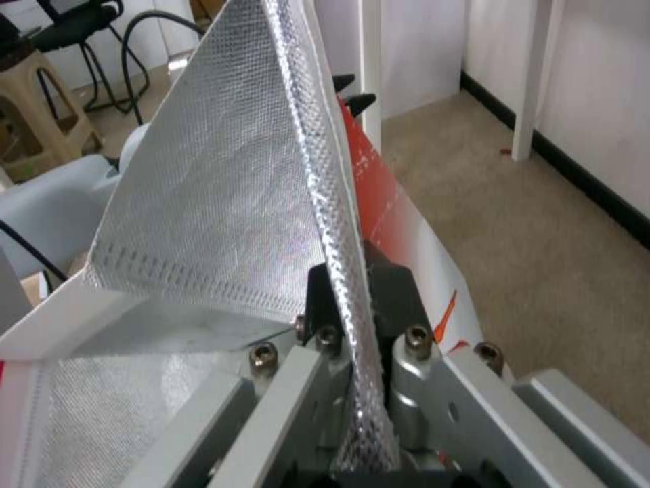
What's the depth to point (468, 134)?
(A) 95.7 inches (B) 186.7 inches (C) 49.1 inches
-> C
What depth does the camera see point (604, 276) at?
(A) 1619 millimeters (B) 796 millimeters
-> B
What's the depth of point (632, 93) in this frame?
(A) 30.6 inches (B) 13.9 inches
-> A
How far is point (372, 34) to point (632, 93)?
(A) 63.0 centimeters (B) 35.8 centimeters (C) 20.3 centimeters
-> A
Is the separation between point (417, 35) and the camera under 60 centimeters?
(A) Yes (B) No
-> B
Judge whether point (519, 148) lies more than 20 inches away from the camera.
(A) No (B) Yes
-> B
